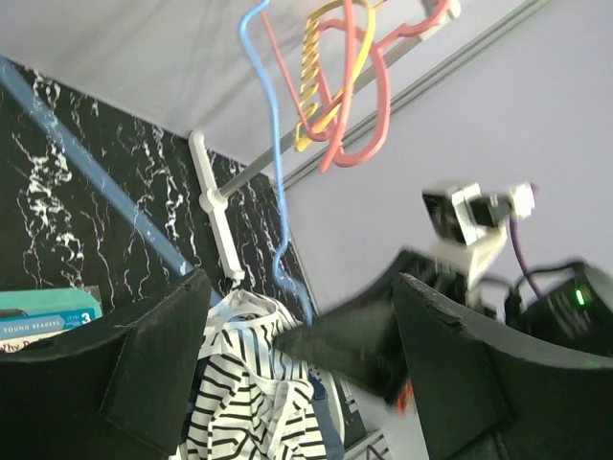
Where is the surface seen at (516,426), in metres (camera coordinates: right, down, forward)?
(0.037, 0.035, 0.066)

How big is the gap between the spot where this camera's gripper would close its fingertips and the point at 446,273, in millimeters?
131

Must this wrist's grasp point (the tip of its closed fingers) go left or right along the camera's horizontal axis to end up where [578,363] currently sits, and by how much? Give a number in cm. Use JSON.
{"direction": "right", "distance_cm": 5.0}

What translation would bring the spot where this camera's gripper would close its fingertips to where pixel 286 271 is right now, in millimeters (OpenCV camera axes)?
(-51, 76, 785)

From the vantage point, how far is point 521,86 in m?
0.847

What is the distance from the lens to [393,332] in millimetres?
251

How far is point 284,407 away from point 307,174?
2.562 ft

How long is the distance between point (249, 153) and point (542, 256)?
737mm

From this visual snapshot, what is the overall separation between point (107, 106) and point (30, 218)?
0.316 m

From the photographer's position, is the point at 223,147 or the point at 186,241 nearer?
the point at 186,241

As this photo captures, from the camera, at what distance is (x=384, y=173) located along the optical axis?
1.007 m

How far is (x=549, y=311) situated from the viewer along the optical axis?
0.246 meters

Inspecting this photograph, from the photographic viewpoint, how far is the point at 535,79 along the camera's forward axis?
833mm

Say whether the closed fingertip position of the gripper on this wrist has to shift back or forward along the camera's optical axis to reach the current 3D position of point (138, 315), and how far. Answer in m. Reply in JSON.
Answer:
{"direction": "back", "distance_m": 0.054}

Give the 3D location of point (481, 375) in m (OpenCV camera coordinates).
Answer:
(0.037, 0.030, 0.079)

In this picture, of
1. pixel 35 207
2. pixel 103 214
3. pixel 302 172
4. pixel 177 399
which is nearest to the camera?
pixel 177 399

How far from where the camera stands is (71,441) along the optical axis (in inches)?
2.54

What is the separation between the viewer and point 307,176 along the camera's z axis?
3.766 ft

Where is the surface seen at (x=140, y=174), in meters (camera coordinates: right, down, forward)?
(-0.313, -0.109, 0.693)

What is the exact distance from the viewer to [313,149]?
3.582ft

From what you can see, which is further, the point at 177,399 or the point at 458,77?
the point at 458,77

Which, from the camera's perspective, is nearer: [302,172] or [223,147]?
[223,147]

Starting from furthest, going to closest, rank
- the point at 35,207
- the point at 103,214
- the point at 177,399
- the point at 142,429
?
the point at 103,214 > the point at 35,207 > the point at 177,399 > the point at 142,429

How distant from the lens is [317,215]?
110.6 centimetres

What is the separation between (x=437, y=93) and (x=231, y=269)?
68.6 cm

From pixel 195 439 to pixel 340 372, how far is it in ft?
1.016

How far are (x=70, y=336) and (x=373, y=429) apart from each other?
96.8 centimetres
